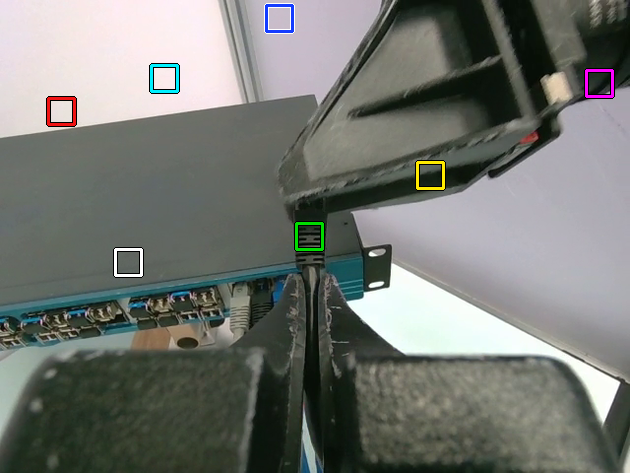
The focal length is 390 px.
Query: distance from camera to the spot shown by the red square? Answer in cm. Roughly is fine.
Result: roughly 54 cm
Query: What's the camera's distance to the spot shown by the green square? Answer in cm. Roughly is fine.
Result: roughly 16 cm
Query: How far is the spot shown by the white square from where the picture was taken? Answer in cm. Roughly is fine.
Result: roughly 27 cm
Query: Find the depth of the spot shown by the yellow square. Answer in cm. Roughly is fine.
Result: roughly 16 cm
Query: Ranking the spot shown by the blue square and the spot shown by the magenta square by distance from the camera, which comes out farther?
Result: the spot shown by the blue square
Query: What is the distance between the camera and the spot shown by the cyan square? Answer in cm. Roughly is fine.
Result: roughly 63 cm
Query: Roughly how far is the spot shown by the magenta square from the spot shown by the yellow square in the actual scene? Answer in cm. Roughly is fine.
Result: roughly 7 cm
